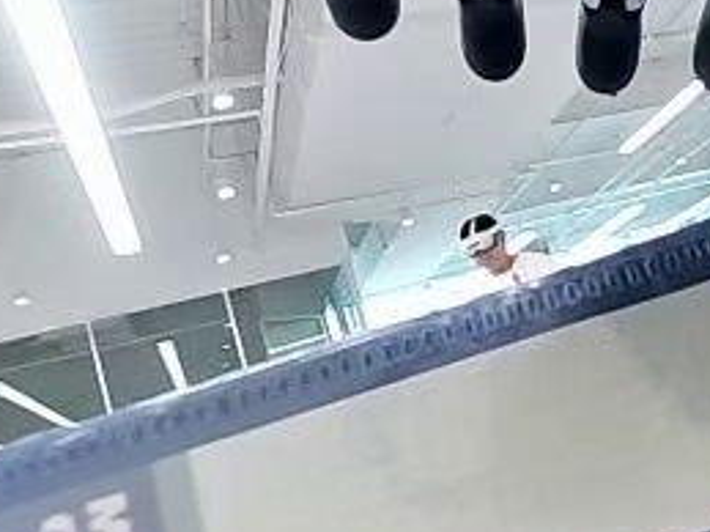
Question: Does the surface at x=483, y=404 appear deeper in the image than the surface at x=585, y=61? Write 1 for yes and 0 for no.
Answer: 0

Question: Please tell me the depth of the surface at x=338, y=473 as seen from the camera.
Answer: 3.7 inches.

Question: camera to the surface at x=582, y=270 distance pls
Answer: 3.7 inches.

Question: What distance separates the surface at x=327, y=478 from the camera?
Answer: 3.8 inches.

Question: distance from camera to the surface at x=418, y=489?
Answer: 3.7 inches.

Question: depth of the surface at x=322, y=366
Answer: 3.9 inches.

